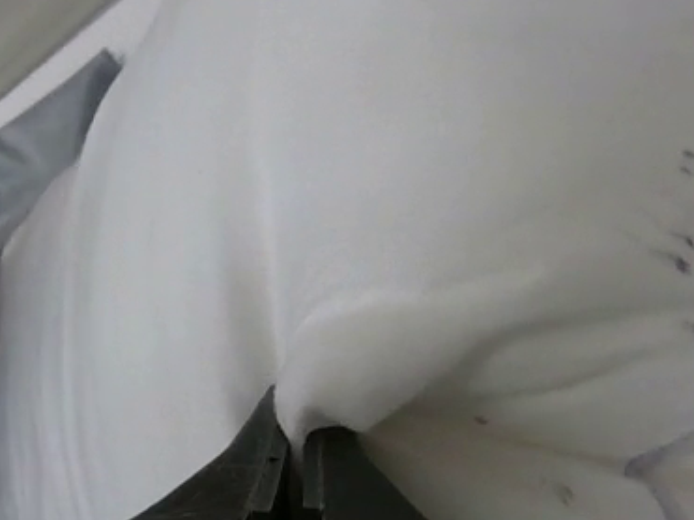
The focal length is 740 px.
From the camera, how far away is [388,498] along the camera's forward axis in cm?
8.8

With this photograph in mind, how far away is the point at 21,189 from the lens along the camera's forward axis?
625mm

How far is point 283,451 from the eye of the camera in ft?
0.34

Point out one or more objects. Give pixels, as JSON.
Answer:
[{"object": "pillow", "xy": [468, 148]}]

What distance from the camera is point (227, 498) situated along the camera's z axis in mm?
87

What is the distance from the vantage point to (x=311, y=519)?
0.08 metres

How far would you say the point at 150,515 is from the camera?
8.2 centimetres

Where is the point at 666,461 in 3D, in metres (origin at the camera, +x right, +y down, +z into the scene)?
(0.101, 0.064, 0.229)

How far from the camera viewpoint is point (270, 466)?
9.8 cm

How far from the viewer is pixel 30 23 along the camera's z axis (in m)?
0.63

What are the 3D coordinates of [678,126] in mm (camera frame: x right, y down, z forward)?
(110, -44, 249)
